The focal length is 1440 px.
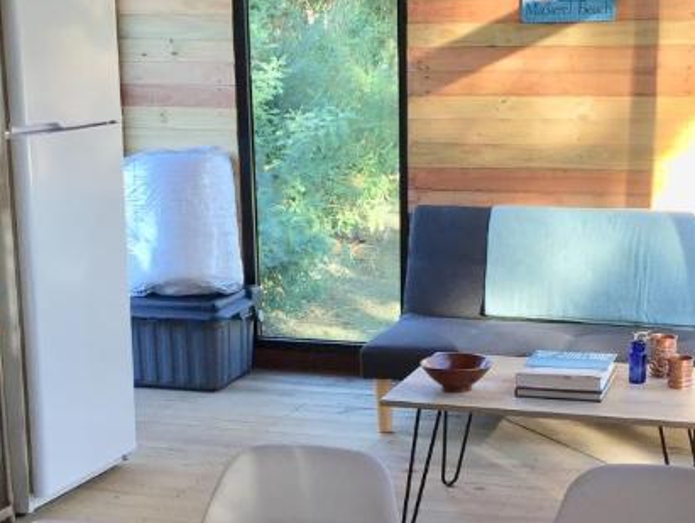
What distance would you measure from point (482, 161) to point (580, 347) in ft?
3.66

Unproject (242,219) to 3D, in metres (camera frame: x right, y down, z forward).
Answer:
(-0.44, -0.17, 6.08)

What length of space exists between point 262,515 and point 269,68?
3.70m

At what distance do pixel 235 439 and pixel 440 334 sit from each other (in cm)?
82

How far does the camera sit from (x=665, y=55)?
5325 mm

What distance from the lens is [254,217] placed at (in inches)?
240

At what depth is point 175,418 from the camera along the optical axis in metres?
5.40

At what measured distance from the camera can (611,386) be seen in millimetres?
3957

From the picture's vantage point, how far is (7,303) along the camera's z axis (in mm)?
4221

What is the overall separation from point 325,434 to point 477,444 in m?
0.55

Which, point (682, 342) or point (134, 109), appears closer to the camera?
point (682, 342)

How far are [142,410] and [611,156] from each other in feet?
6.64

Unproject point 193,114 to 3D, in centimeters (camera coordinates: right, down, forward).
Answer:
(-63, -60, 606)

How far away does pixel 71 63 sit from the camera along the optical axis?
4345 mm

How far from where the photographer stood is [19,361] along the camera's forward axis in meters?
4.25

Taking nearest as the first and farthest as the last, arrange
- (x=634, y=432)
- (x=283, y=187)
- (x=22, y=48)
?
(x=22, y=48)
(x=634, y=432)
(x=283, y=187)

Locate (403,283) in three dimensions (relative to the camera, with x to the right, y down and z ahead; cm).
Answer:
(22, 9, 574)

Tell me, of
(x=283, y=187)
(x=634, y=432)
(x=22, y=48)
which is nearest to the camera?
(x=22, y=48)

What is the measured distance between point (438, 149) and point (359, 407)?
1.06m

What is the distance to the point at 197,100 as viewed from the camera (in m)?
6.04

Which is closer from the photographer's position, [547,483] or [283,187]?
[547,483]

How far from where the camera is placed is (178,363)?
5791 millimetres

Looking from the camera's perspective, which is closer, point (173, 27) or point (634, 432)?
point (634, 432)
